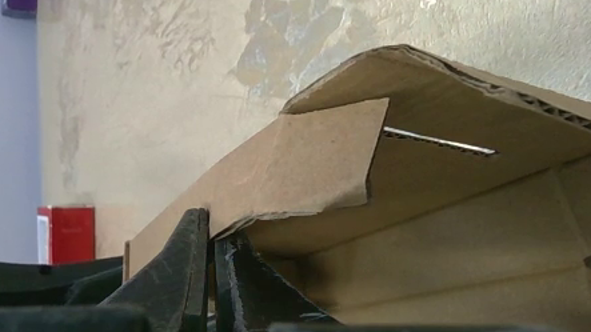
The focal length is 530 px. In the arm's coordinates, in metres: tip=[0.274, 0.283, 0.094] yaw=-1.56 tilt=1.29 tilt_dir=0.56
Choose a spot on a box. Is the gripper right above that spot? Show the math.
Box: at (422, 188)
Where the gripper would land: (373, 220)
Error right in the picture ≈ 0.026 m
Error up in the picture ≈ 0.010 m
Picture right, in the arm's axes = (cos(yaw), sin(yaw)) = (cos(-1.56), sin(-1.56)) = (0.011, -1.000)
Picture up, in the arm's axes = (-sin(yaw), cos(yaw)) = (1.000, 0.011)
Move = error right × picture right + error up × picture up = 0.026 × (0.011, -1.000) + 0.010 × (1.000, 0.011) = (0.010, -0.026) m
Target = tip + move = (0.274, 0.283) + (0.010, -0.026) = (0.284, 0.257) m
Length of the move = √(0.010² + (-0.026)²) = 0.028 m
Lined up (within 0.02 m)? 0.028 ≥ 0.02, so no
